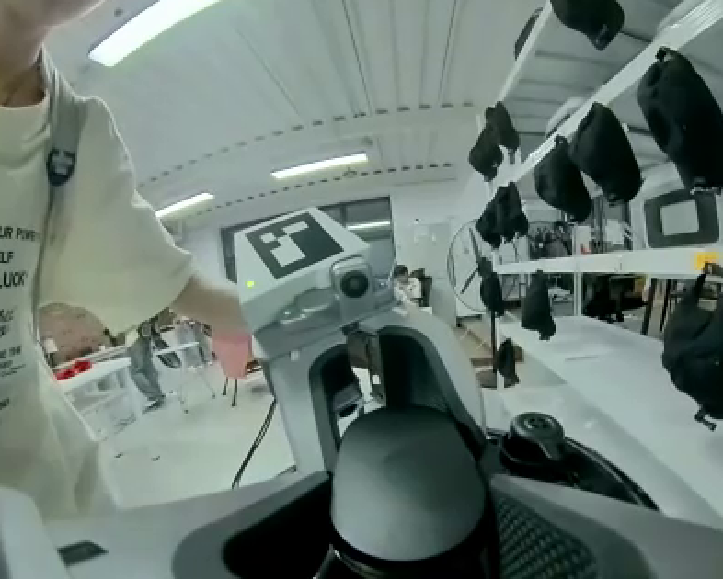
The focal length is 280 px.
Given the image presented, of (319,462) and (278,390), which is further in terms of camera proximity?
(278,390)

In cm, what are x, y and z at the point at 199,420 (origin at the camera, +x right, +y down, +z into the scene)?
(-161.8, 118.5, 239.0)

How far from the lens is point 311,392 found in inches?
5.64

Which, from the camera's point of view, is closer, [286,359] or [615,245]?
[286,359]

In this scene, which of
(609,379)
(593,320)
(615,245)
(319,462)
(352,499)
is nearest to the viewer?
(352,499)

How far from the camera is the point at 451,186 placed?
180.27 inches

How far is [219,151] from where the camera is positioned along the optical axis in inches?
131.82

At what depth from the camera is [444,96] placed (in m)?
2.66

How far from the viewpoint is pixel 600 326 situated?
46.18 inches

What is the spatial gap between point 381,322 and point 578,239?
1889mm

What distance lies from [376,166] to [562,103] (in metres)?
3.63

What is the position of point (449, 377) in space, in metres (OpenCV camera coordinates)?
(0.047, 0.047, 0.137)

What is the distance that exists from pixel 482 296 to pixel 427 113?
2.45m

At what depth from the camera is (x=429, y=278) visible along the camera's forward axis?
434.1 centimetres

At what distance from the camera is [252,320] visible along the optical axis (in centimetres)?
17.4

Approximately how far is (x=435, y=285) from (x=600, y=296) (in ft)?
9.10

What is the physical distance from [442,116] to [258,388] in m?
3.69

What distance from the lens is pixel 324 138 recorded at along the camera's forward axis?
318.0 cm

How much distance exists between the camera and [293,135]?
10.633 ft

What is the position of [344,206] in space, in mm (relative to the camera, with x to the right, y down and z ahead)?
(-311, -1481, 5071)

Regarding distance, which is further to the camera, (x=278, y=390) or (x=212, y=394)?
(x=212, y=394)

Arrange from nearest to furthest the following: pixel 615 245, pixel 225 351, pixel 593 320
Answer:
pixel 593 320
pixel 225 351
pixel 615 245

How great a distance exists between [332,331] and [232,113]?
333.1 cm
